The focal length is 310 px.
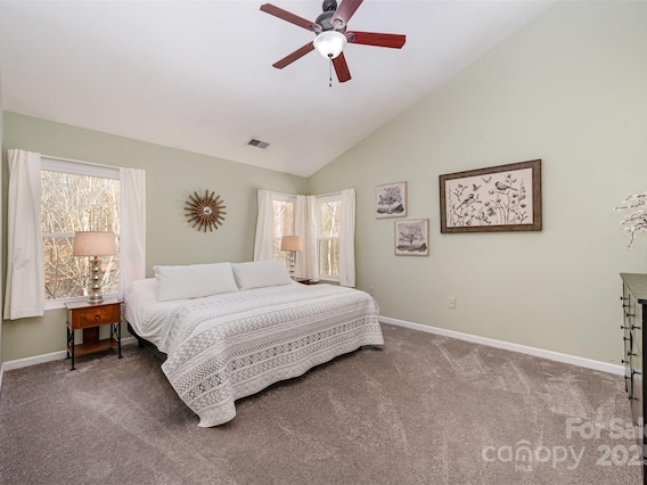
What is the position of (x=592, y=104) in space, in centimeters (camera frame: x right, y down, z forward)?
(251, -129, 291)

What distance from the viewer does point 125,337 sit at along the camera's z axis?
3507 mm

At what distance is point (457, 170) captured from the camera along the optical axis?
374 cm

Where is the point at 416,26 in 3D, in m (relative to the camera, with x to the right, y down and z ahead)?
(0.88, -2.05, 2.94)

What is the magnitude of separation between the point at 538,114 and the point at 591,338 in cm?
225

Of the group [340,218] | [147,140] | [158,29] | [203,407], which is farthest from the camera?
[340,218]

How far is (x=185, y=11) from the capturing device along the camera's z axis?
2.34 m

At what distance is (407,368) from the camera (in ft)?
9.50

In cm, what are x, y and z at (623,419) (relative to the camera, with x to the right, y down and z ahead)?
(199, 118, 207)

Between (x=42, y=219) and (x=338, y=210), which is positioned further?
(x=338, y=210)

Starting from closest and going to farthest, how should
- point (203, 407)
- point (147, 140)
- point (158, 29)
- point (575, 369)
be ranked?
point (203, 407), point (158, 29), point (575, 369), point (147, 140)

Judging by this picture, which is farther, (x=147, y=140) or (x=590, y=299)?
(x=147, y=140)

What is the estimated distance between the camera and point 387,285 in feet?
14.6

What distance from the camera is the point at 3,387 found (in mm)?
2461

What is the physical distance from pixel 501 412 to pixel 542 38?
11.6 ft

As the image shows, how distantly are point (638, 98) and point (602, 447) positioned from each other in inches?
111

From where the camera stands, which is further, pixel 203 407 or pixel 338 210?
pixel 338 210

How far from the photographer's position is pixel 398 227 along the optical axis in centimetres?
429

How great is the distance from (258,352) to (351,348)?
112 cm

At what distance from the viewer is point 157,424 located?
202 centimetres

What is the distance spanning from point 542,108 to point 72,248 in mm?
5130

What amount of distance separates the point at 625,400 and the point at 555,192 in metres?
1.84

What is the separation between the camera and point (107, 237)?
9.93 ft
